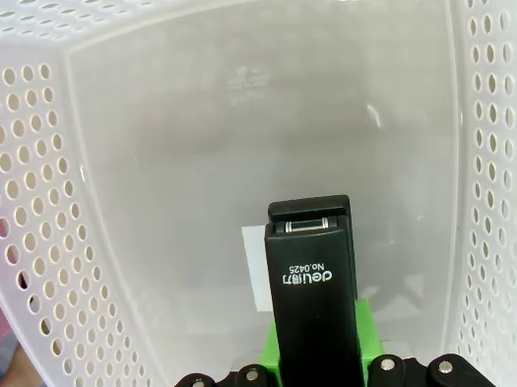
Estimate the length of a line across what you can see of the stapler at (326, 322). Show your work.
Physical span ~ 2.6 cm
Edge pixels: (276, 327), (355, 320)
Span in the image = sqrt((355 - 276)**2 + (327 - 320)**2) = 79 px
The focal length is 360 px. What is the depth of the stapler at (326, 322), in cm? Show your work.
Distance = focal length * physical span / span in the image = 360 * 2.6 / 79 = 11.8 cm
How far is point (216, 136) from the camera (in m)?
0.152
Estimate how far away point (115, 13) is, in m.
0.117
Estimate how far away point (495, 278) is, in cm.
13.8
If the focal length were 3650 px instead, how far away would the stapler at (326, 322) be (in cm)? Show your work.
Distance = focal length * physical span / span in the image = 3650 * 2.6 / 79 = 120.1 cm
